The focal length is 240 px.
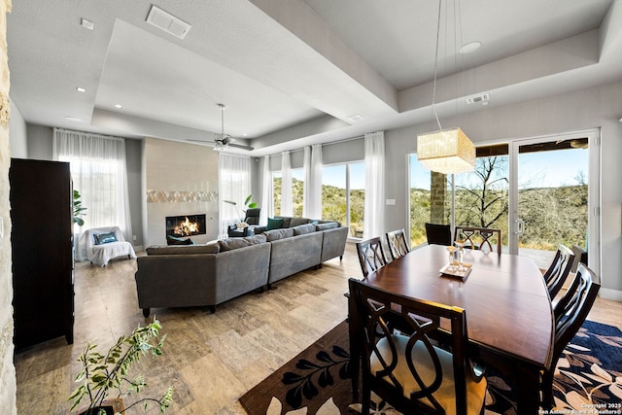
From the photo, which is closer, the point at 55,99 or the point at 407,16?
the point at 407,16

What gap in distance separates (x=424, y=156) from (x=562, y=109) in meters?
2.79

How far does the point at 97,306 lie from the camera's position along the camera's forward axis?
2.96 meters

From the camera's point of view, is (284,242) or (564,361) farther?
(284,242)

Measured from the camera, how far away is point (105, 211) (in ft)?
17.9

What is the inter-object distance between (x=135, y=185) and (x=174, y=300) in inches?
184

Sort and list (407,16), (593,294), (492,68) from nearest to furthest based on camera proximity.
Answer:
(593,294) → (407,16) → (492,68)

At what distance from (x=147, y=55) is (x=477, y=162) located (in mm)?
5131

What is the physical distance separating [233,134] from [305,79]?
4511 millimetres

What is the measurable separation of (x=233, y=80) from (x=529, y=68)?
3890 mm

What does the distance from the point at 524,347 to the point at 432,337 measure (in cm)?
35

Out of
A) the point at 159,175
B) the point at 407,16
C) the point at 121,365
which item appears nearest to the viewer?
the point at 121,365

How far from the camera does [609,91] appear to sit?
119 inches

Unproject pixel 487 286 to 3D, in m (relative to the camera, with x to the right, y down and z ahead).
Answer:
(1.25, 0.56, 1.69)

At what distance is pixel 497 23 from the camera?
8.02 ft

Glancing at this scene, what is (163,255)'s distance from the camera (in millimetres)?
2639

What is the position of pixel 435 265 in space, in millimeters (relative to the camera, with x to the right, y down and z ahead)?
(1142, 533, 2178)

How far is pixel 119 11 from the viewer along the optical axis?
1782mm

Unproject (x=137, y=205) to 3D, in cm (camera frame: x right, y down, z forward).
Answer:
(-442, -5, 607)

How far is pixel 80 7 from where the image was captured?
1743 mm

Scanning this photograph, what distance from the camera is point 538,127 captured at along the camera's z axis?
3.51m

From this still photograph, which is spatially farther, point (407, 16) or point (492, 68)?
point (492, 68)

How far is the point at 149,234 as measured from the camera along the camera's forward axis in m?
5.63
